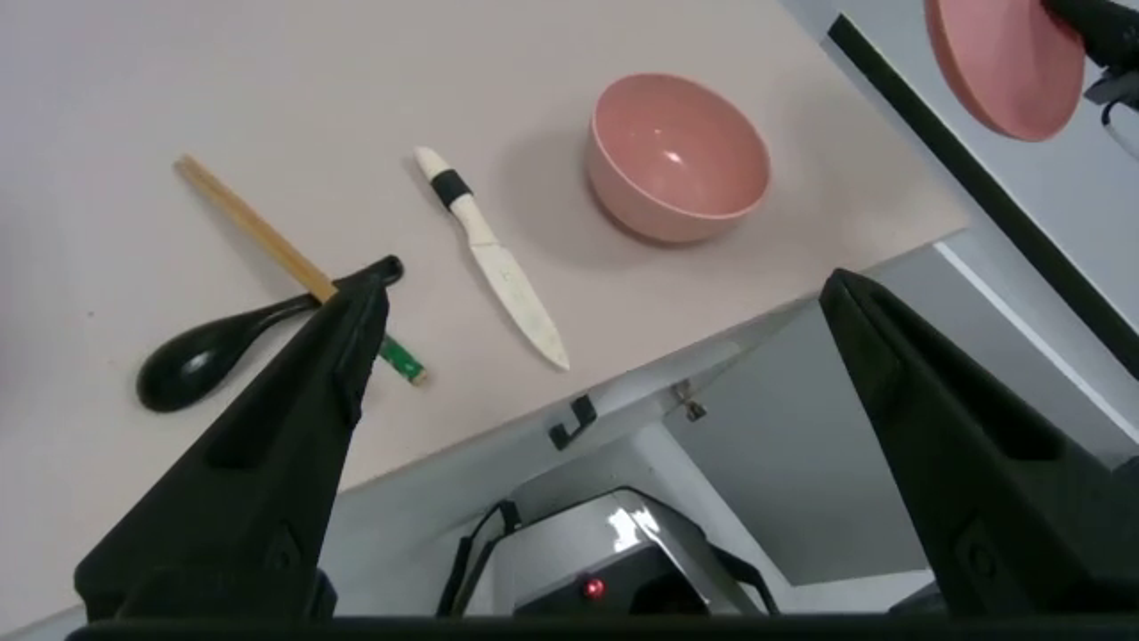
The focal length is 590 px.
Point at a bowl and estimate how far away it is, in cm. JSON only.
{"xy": [678, 162], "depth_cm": 51.2}
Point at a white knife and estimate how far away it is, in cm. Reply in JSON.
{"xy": [495, 260], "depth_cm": 42.4}
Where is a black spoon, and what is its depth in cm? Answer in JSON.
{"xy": [187, 365], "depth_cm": 32.3}
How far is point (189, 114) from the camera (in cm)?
42.7
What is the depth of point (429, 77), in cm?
51.0
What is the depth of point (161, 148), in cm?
40.7
